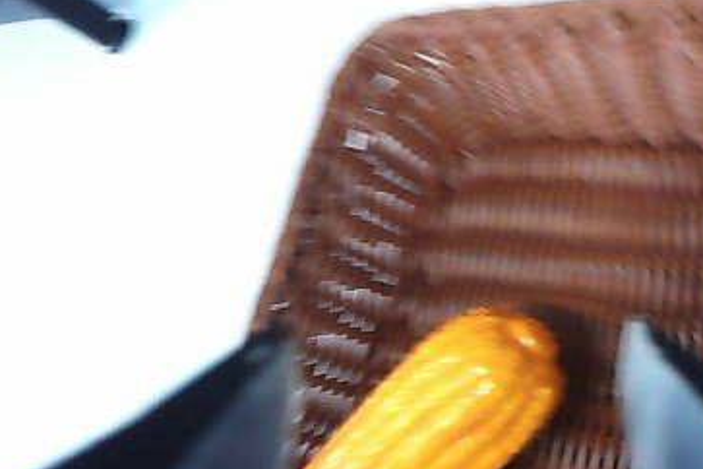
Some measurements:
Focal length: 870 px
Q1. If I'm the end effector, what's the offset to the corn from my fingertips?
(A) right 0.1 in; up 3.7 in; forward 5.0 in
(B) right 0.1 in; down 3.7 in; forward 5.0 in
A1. (B) right 0.1 in; down 3.7 in; forward 5.0 in

